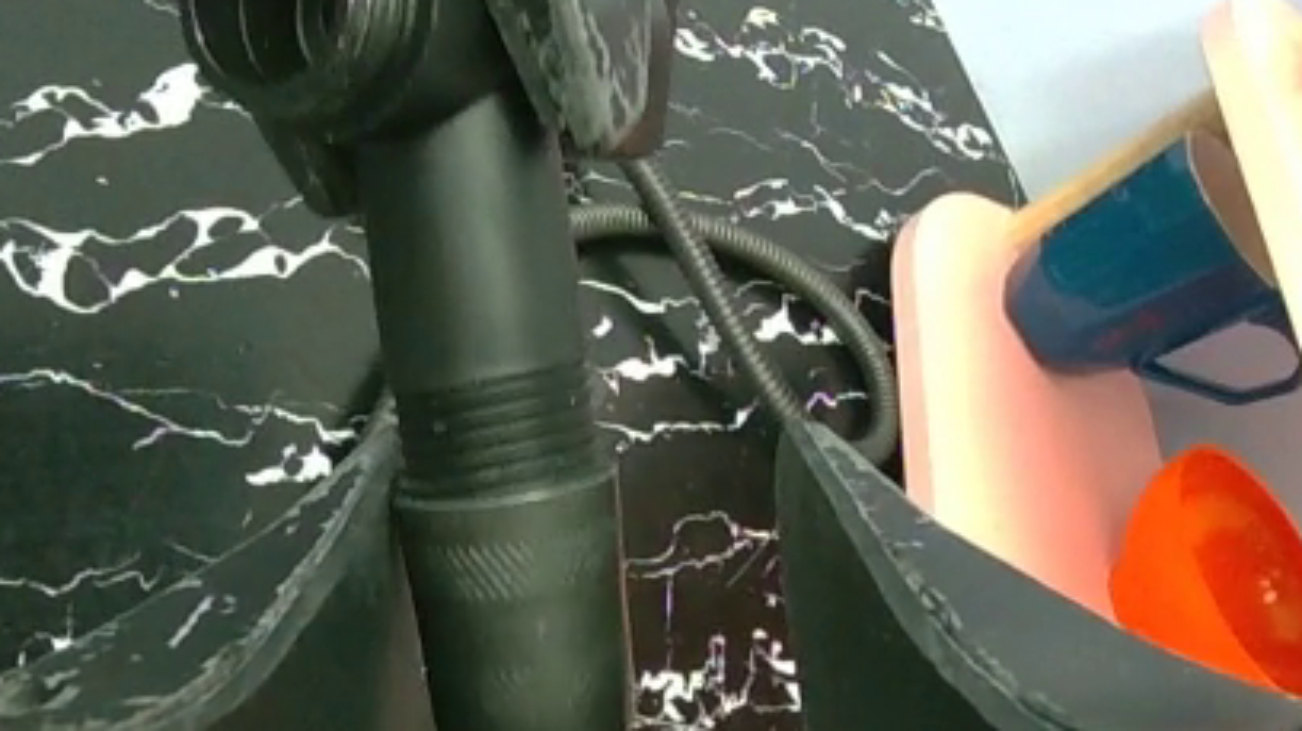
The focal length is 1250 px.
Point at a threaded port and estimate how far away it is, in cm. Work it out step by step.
Position in the image: (515, 432)
Edges: (404, 453), (592, 420)
Apparent span = √((592 - 404)² + (453 - 420)²) = 191 px
Actual span ≈ 1.8 cm
Distance = focal length × actual span / apparent span = 1250 × 1.8 / 191 = 11.8 cm
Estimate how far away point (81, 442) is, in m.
0.32
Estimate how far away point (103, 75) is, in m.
0.38
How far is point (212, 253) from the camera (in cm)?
37.2
